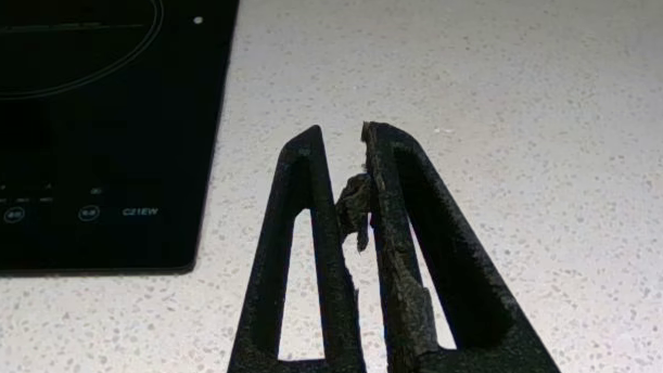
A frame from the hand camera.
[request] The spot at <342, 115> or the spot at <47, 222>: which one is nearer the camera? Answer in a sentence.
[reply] The spot at <47, 222> is the nearer one.
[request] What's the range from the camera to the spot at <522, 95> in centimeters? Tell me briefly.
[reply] About 48.9 cm.
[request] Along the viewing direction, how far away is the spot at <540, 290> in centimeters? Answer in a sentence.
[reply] That's 37.6 cm.
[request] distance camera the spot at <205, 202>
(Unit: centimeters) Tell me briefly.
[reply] Depth: 42.4 cm.
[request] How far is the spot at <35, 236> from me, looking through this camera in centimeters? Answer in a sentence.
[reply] The spot at <35, 236> sits about 40.5 cm away.
